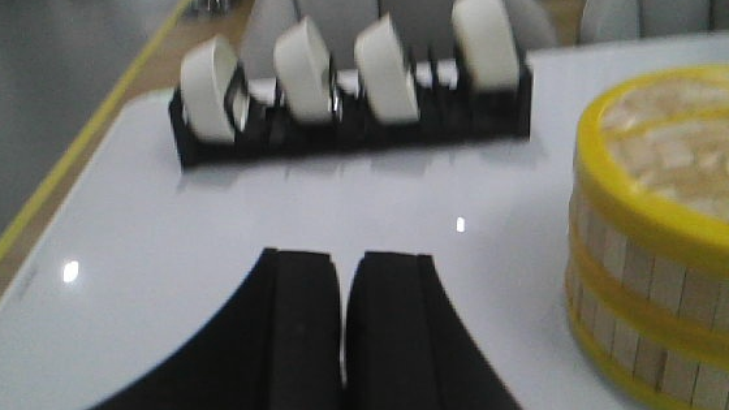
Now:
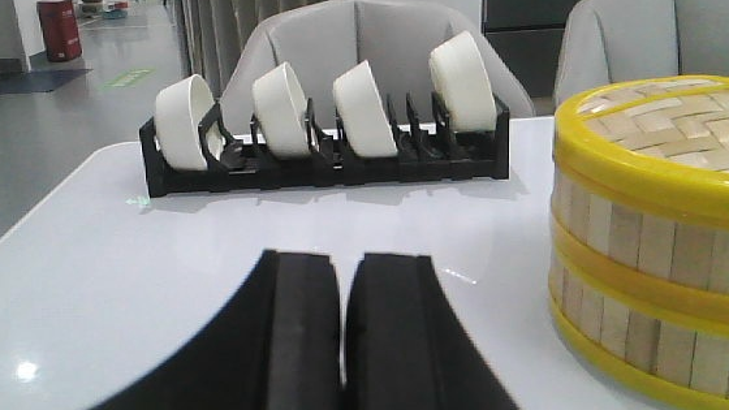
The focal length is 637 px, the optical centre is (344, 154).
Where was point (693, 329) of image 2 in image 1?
[696, 361]
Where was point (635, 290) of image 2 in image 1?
[645, 319]
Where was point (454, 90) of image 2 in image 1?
[476, 51]
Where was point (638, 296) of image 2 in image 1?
[648, 324]
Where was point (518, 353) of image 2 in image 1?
[534, 353]
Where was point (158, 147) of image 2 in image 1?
[186, 122]
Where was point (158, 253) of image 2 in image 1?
[195, 235]
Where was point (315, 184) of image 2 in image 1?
[341, 148]
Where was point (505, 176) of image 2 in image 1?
[526, 138]
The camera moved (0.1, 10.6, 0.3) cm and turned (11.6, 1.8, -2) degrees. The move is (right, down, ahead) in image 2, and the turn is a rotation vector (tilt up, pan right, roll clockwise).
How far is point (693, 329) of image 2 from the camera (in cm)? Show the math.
Same point in image 1: (696, 361)
Lens distortion: small
Without the rotation = (696, 361) rotated by (-11.6, -1.8, 2) degrees = (692, 524)
Disparity in y = 524 - 329 = 195 px
Pixels from centre = 524 - 154 = 370 px
Depth = (focal length · move down - pixels from centre · move ahead) / disparity = (637 · 10.6 - 370 · 0.3) / 195 = (6752.2 - 111) / 195 = 6641.2 / 195 = 34.1 cm
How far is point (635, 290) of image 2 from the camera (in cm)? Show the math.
Same point in image 1: (645, 319)
Lens distortion: small
Without the rotation = (645, 319) rotated by (-11.6, -1.8, 2) degrees = (635, 474)
Disparity in y = 474 - 290 = 184 px
Pixels from centre = 474 - 154 = 320 px
Depth = (focal length · move down - pixels from centre · move ahead) / disparity = (637 · 10.6 - 320 · 0.3) / 184 = (6752.2 - 96) / 184 = 6656.2 / 184 = 36.2 cm
